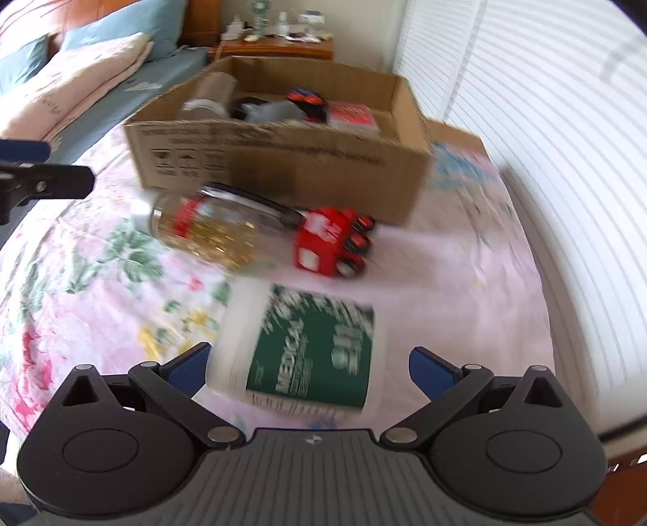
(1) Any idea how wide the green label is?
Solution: 0.046 meters or so.
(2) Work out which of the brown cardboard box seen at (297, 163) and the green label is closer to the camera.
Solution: Should be the green label.
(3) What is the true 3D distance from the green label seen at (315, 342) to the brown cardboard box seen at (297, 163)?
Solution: ~0.143 meters
